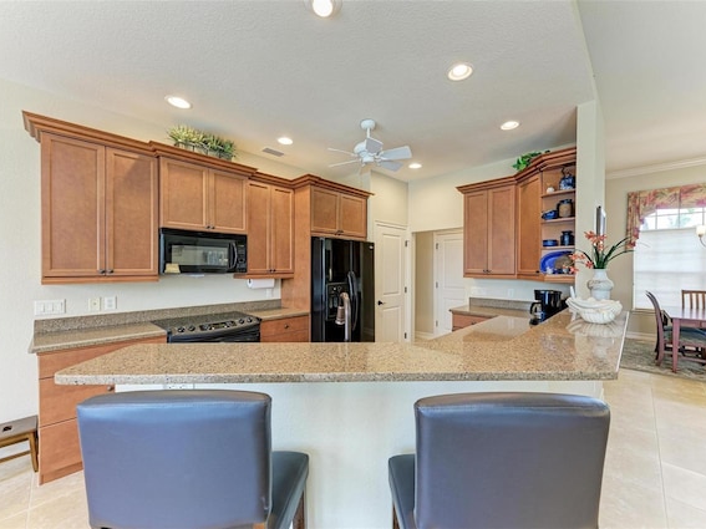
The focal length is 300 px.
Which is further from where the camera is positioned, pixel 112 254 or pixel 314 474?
pixel 112 254

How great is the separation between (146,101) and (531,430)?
11.3 feet

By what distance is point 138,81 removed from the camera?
7.72 feet

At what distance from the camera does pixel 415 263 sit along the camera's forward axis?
18.6 ft

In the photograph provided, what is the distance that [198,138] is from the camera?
9.80ft

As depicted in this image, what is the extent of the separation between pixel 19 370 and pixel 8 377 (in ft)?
0.23

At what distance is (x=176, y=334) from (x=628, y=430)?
395 cm

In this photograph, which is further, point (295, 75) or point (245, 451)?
point (295, 75)

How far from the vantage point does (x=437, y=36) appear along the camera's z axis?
1835mm

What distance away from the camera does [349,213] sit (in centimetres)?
414

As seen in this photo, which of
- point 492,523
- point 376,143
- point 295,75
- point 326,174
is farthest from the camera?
point 326,174

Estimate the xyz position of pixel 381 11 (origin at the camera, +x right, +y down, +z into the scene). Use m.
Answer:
(0.17, -1.42, 1.67)

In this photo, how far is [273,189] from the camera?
365 cm

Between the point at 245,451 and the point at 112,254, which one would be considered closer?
the point at 245,451

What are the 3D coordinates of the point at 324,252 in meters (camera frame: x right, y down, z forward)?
(-0.33, -0.15, 3.59)

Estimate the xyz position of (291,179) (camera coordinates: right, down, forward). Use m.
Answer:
(-0.80, -1.12, 4.01)

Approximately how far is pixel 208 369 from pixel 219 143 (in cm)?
276

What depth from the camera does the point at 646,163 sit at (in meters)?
4.86

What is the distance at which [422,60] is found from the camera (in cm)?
205

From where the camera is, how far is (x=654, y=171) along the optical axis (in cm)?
496

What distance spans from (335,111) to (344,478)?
277cm

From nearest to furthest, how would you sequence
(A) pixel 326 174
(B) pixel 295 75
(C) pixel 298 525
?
(C) pixel 298 525
(B) pixel 295 75
(A) pixel 326 174

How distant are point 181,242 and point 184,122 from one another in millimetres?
1202
